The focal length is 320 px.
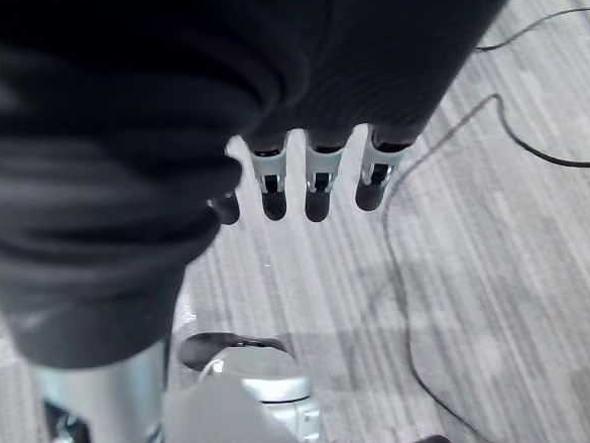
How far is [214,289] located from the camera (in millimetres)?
582

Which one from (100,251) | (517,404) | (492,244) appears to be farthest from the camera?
(492,244)

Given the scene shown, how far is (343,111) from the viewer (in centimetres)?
9.2

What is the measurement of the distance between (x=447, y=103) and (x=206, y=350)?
0.698 m

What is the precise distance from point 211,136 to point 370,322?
0.567 meters

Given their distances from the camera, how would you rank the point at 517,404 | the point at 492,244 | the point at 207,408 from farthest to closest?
1. the point at 492,244
2. the point at 517,404
3. the point at 207,408

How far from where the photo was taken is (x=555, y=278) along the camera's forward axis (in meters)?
0.596

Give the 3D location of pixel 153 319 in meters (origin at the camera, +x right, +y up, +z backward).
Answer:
(-0.030, -0.021, -0.064)

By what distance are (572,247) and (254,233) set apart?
0.580 metres

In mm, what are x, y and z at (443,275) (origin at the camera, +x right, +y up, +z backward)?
(271, -102, -600)

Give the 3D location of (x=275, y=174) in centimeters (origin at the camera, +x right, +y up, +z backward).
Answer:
(-1.0, 2.4, -16.5)

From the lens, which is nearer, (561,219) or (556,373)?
(556,373)

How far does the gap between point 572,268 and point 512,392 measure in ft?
0.807

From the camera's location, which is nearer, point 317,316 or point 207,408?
point 207,408

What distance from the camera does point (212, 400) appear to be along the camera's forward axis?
0.242m

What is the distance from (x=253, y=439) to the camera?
0.659ft

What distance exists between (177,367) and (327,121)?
57.8 cm

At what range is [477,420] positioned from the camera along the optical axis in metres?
0.526

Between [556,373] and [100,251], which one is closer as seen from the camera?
[100,251]

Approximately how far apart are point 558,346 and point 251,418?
59.4 cm

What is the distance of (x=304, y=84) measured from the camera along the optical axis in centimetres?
7.9

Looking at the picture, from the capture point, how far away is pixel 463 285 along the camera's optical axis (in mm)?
595

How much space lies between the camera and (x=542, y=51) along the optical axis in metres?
0.744
